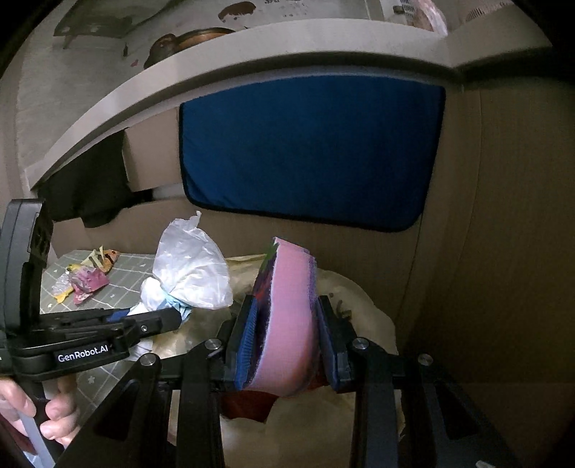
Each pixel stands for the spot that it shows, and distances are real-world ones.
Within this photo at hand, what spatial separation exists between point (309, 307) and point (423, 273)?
0.32 metres

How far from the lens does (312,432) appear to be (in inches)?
4.50

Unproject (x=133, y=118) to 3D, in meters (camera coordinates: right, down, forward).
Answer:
(-0.282, -0.231, 0.284)

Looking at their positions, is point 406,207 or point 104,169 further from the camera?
point 104,169

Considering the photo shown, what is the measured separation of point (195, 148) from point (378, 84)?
0.27m

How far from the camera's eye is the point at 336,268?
0.36m

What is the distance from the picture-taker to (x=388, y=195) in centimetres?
27.8

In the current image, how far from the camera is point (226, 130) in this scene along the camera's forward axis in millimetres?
270

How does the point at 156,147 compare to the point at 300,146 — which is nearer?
the point at 300,146

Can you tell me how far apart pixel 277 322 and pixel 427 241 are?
30.9 cm

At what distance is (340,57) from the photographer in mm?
196

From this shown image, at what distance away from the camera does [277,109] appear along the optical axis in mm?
247

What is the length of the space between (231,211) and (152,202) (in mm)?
174

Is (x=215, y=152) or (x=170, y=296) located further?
(x=215, y=152)

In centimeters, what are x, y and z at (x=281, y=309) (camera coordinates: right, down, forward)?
(-0.3, 3.2, 10.6)

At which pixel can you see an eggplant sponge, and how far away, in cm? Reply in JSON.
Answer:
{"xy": [287, 324], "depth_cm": 10.1}

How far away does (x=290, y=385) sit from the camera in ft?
0.31

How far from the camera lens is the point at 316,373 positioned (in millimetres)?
96
